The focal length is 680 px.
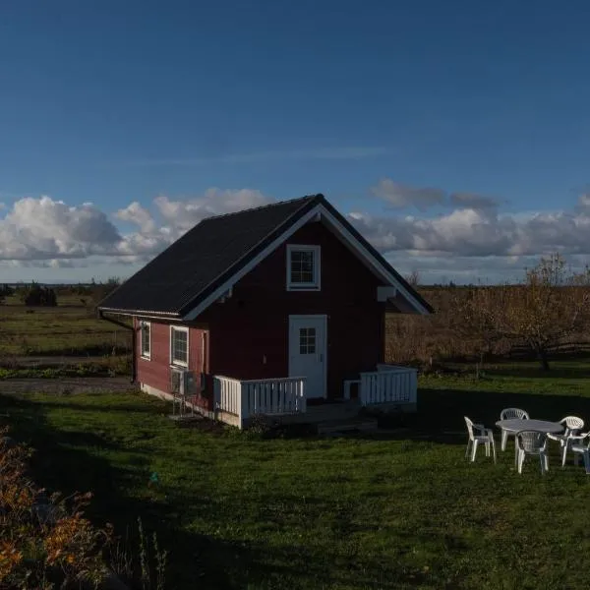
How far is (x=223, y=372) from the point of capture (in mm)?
16297

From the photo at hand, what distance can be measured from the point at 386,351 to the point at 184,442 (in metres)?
15.7

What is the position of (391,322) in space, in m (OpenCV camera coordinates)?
(4.99, 1.39, 35.19)

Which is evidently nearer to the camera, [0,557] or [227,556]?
[0,557]

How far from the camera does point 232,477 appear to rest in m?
10.6

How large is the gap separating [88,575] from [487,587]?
3842mm

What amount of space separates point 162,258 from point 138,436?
32.0 ft

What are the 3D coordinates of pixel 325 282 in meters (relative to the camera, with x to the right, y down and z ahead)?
(0.79, -0.31, 17.48)

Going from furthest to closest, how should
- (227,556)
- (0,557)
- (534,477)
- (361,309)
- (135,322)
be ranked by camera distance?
(135,322), (361,309), (534,477), (227,556), (0,557)

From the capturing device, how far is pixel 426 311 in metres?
18.1

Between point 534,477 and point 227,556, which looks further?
point 534,477

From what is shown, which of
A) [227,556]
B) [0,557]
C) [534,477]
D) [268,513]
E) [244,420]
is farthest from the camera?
[244,420]

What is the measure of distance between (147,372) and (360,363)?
684 centimetres

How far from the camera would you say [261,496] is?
31.2ft

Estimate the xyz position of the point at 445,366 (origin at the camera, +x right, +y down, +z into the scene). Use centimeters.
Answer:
(606, 286, 2744)

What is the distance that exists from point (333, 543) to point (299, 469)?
3.52 m

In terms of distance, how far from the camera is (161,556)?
675 centimetres

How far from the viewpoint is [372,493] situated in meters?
9.73

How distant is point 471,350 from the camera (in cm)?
3081

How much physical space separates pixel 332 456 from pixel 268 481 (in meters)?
2.38

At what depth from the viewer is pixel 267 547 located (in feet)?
24.8

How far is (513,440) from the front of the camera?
45.4 ft

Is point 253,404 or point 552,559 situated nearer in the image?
point 552,559
